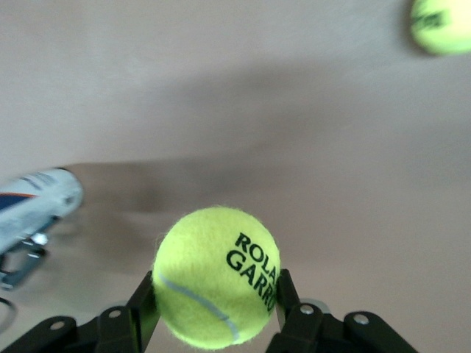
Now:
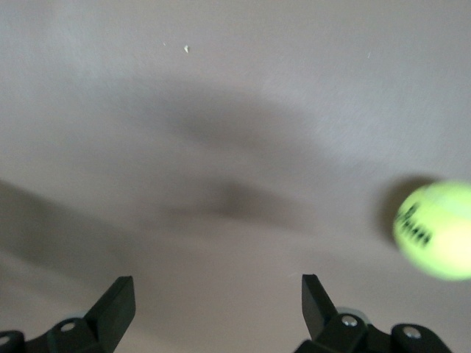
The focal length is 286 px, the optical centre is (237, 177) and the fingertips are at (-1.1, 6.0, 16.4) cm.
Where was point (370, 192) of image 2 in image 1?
[382, 13]
